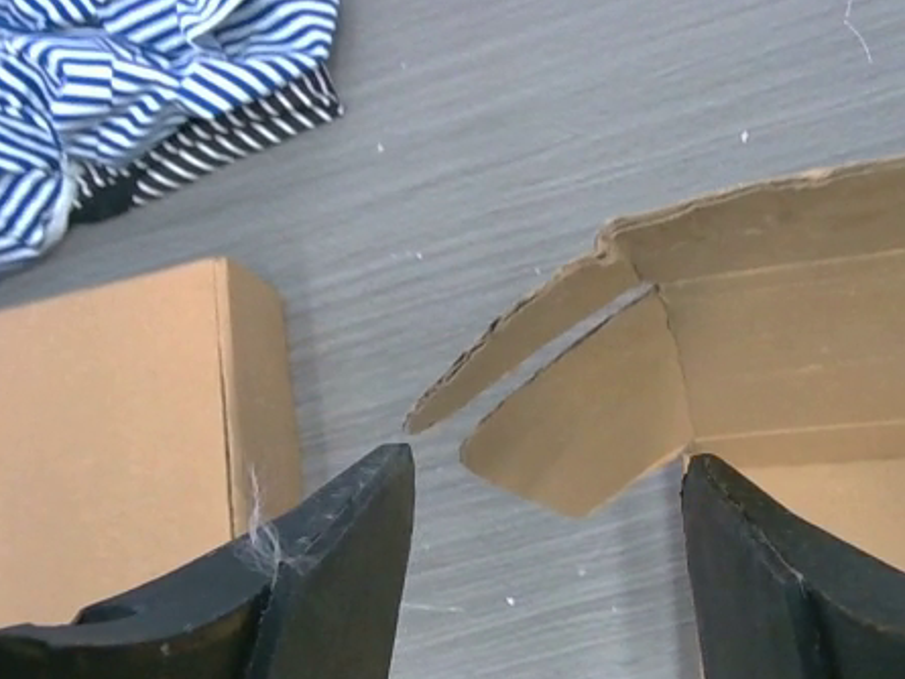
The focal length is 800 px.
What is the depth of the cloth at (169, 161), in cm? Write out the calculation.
Real size: about 16.2 cm
Opposite edges: (76, 203), (335, 88)
Size in the image = sqrt((335 - 76)^2 + (203 - 88)^2) = 283 px
Depth = focal length * real size / size in the image = 800 * 16.2 / 283 = 45.8 cm
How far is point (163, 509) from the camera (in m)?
0.349
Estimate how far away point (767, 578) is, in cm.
9.0
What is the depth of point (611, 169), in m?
0.428
